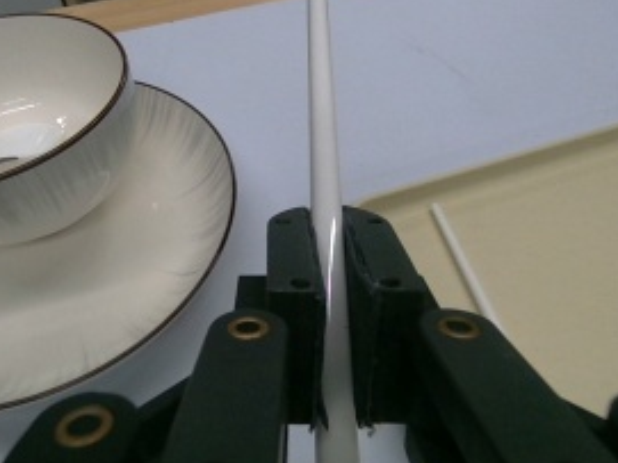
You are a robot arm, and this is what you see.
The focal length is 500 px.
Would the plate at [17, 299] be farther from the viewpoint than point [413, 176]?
no
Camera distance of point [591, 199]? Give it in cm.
Point [591, 199] sits 25.4 cm from the camera.
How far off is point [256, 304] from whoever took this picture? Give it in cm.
The distance from the camera to point [256, 304] is 8.5 cm.
